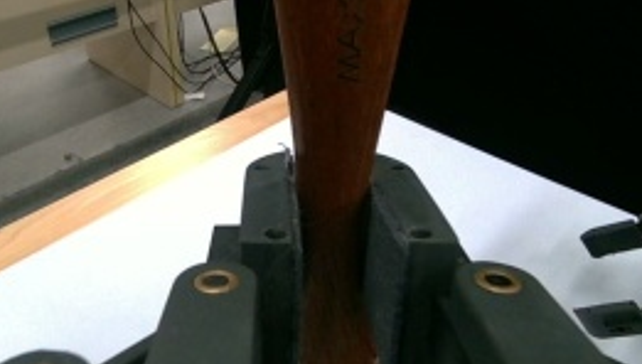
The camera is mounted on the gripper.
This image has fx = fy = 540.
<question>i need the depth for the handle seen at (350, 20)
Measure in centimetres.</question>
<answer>Depth: 7.3 cm.</answer>
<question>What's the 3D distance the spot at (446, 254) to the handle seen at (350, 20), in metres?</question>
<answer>Approximately 0.036 m.</answer>
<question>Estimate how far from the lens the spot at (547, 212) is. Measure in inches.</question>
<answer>Approximately 21.2 in.</answer>
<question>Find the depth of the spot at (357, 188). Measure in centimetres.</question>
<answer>It's 9.2 cm away.</answer>
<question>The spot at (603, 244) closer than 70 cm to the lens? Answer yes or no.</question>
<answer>Yes.</answer>
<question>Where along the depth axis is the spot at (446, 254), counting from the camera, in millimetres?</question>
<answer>About 79 mm from the camera.</answer>
